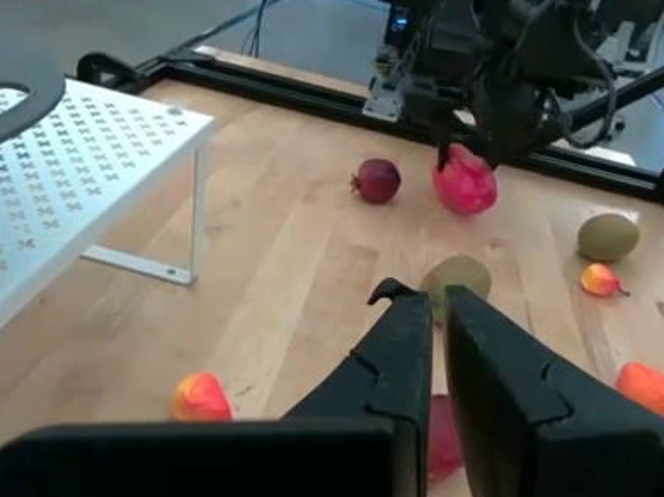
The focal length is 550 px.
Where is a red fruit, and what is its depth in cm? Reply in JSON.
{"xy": [375, 179], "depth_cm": 58.2}
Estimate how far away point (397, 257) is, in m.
0.519
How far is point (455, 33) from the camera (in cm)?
68.9
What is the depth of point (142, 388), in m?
0.338
